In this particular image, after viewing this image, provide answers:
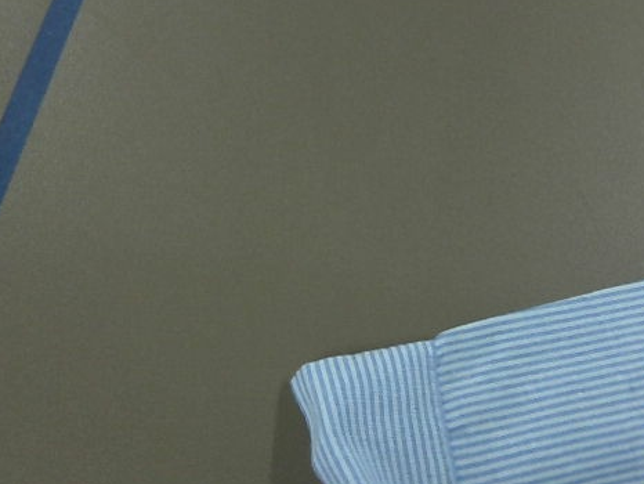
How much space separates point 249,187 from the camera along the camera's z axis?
7.84 inches

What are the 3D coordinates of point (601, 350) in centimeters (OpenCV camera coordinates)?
(8.0, 3.1, 18.1)

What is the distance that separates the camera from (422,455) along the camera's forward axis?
0.167m

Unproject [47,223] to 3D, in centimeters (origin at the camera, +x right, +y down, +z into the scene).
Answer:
(-8.1, -0.6, 19.4)

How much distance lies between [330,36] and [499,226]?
86 mm

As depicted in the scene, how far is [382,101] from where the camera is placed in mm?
210

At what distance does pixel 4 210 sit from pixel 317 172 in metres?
0.093

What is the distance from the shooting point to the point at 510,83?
213mm

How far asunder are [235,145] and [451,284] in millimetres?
80

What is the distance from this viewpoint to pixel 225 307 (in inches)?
7.34

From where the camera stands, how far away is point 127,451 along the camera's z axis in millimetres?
173

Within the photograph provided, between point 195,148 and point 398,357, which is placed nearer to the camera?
point 398,357

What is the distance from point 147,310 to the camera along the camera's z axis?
186 mm

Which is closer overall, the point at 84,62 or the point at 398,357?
the point at 398,357

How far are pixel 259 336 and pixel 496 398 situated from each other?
0.224ft

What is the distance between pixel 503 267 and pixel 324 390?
0.216 ft

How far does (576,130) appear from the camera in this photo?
0.208 metres

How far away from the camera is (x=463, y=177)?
0.661 ft

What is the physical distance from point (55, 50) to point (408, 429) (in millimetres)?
163

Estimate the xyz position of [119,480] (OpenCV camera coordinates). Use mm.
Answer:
(-53, 62, 170)

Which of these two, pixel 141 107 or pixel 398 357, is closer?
pixel 398 357
